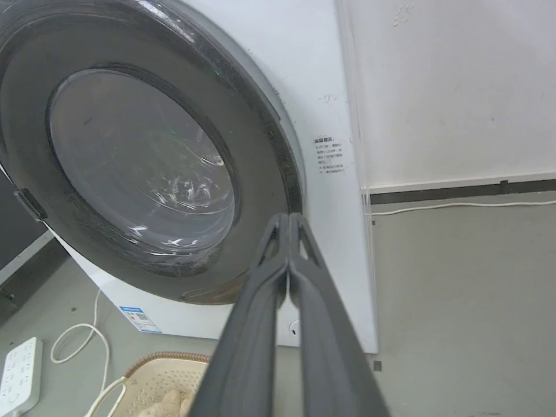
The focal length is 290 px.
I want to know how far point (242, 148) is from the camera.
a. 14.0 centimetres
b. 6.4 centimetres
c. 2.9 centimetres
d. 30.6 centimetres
d
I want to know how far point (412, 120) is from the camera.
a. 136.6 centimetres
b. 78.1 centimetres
b
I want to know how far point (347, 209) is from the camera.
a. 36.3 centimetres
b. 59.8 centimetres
a
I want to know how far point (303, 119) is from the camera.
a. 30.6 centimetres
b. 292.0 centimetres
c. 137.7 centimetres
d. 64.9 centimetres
a
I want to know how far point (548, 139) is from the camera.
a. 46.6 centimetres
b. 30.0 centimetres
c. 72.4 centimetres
c
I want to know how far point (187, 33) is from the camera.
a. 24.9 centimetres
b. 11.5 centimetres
a
